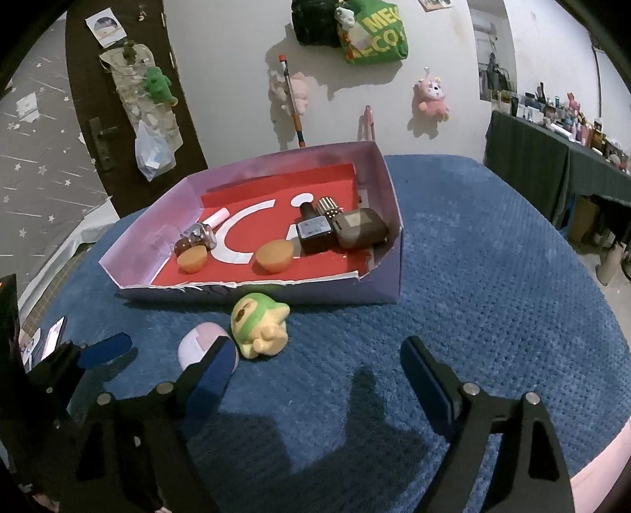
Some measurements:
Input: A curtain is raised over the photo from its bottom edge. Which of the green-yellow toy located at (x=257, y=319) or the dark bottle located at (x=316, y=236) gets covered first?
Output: the green-yellow toy
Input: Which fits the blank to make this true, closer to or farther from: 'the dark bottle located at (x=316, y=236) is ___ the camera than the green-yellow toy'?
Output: farther from
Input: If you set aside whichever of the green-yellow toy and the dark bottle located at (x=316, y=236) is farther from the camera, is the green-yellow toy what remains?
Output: yes
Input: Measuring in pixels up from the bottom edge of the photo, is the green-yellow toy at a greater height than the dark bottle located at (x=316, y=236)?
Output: no
